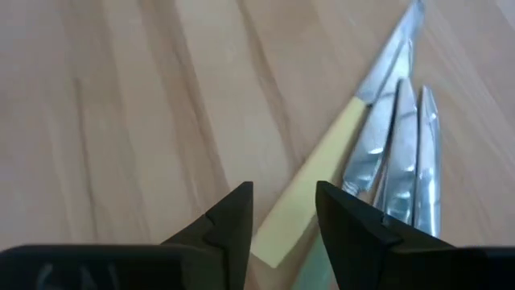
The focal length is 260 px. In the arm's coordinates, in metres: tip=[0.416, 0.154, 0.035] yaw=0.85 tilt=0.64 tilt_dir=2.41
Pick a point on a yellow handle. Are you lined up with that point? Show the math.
Yellow handle: pixel (286, 221)
Going straight down, the gripper lands at: (277, 198)
Offset right in the picture ≈ 0.005 m
Offset up in the picture ≈ -0.013 m
Picture right, in the arm's axes = (cos(yaw), sin(yaw)) = (cos(0.85), sin(0.85)) = (0.660, 0.751)
Picture up, in the arm's axes = (-sin(yaw), cos(yaw)) = (-0.751, 0.660)
Move = offset right × picture right + offset up × picture up = 0.005 × (0.660, 0.751) + (-0.013) × (-0.751, 0.660) = (0.013, -0.005) m
Goal = tip + move = (0.416, 0.154) + (0.013, -0.005) = (0.429, 0.149) m
Distance to move = √(0.013² + (-0.005)²) = 0.014 m
Lined up (within 0.02 m)? 0.014 < 0.02, so yes
